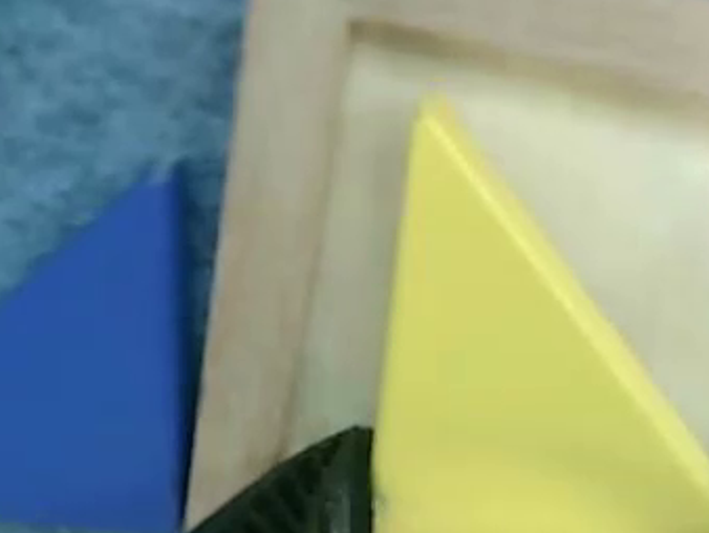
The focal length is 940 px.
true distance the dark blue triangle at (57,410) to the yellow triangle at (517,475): 5 cm
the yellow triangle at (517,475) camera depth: 11 cm
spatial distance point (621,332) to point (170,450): 6 cm
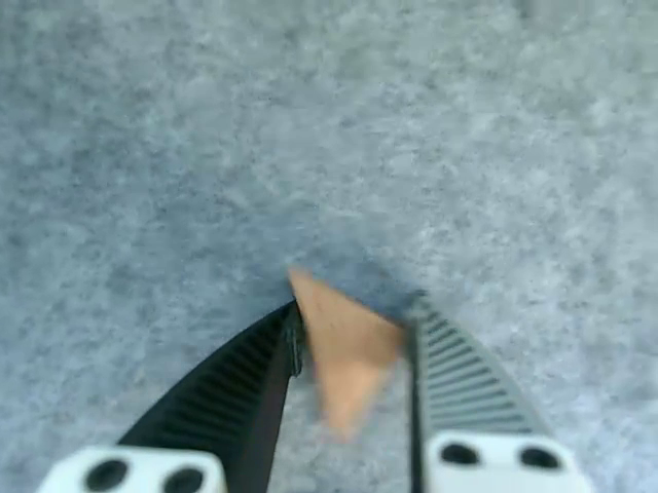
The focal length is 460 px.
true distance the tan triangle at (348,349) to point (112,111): 8 cm
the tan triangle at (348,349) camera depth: 12 cm
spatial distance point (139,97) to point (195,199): 3 cm
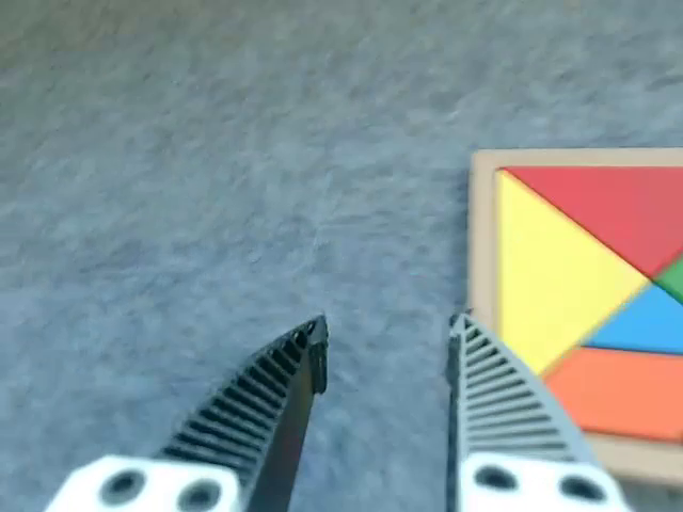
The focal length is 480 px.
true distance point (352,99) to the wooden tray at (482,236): 11 cm
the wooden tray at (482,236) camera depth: 19 cm
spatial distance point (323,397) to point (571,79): 19 cm
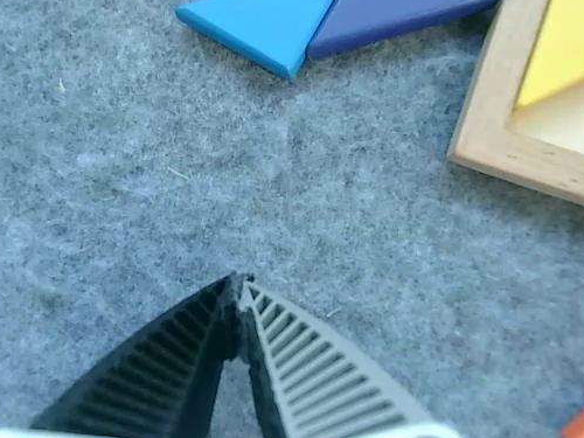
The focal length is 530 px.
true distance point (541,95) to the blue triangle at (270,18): 6 cm
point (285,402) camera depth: 9 cm
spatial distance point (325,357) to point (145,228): 6 cm
